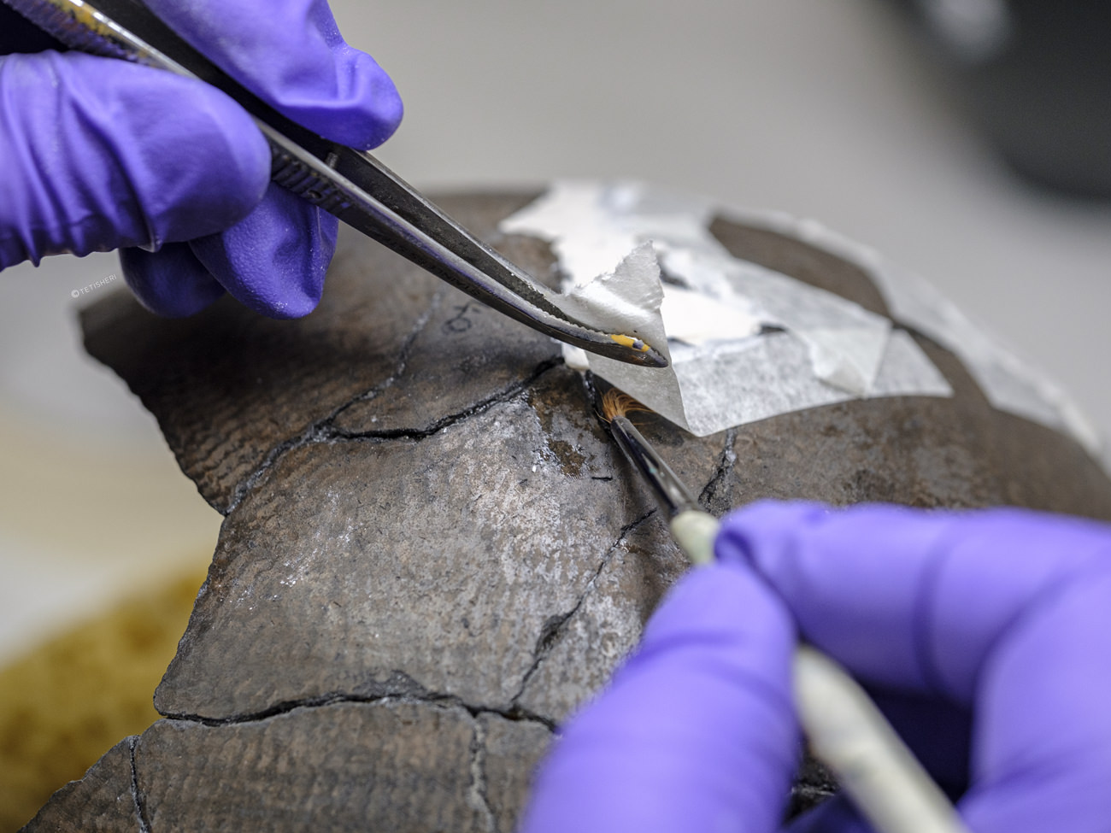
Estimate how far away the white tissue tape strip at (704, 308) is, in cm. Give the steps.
Opposite edges: (558, 183), (903, 394)
Real span ≈ 6.6 cm
Span in pixels = √((903 − 558)² + (394 − 183)²) = 404 px
Focal length ≈ 2350 px
Depth = focal length × real span / span in pixels = 2350 × 6.6 / 404 = 38.4 cm
